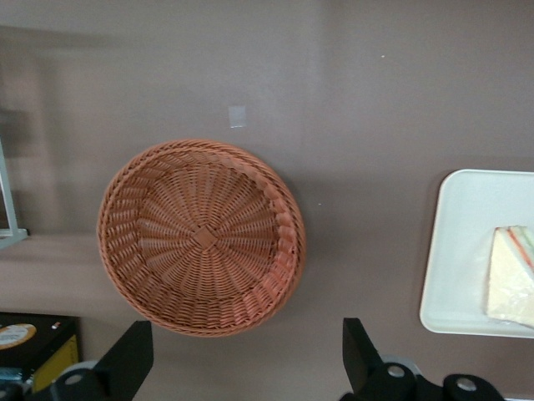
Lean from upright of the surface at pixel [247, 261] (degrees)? 88 deg
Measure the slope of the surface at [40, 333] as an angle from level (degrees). 89 deg
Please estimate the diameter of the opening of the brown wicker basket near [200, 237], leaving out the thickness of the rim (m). 0.274 meters
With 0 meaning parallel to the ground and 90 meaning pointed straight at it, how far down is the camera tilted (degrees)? 77 deg
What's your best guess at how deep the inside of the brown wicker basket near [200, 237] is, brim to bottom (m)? 0.046 meters
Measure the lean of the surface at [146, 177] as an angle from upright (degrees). 30 deg
